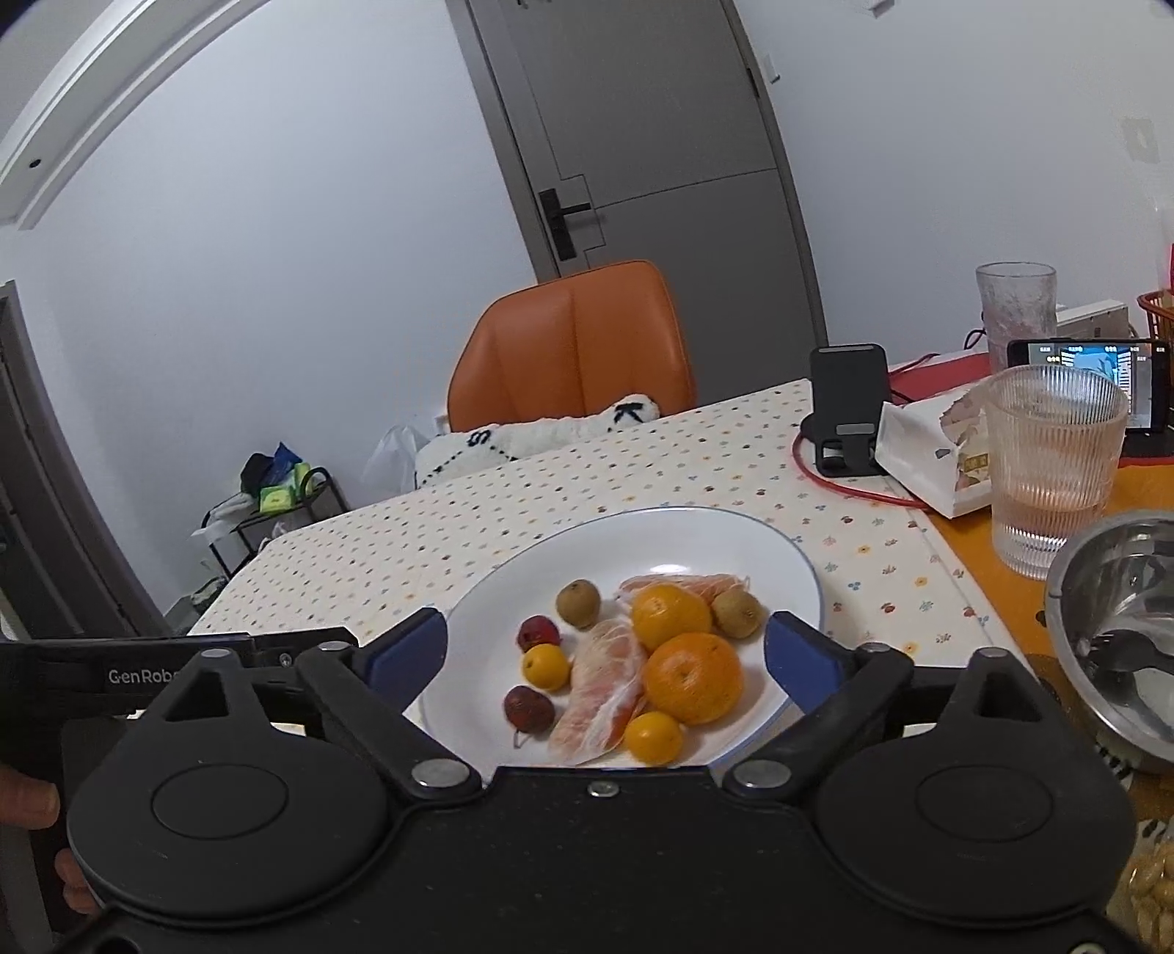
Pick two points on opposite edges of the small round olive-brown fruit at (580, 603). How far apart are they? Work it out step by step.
True span: about 2.6 cm
Endpoints: (564, 620), (596, 588)
Span in the image = sqrt((596 - 564)^2 + (620 - 588)^2) = 45 px
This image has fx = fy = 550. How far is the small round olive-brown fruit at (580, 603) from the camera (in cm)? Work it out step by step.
Depth = focal length * true span / span in the image = 550 * 2.6 / 45 = 31.8 cm
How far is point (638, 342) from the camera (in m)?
0.80
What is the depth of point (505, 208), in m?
1.57
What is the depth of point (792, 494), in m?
0.38
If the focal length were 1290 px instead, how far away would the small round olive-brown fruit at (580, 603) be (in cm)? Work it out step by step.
Depth = focal length * true span / span in the image = 1290 * 2.6 / 45 = 74.5 cm
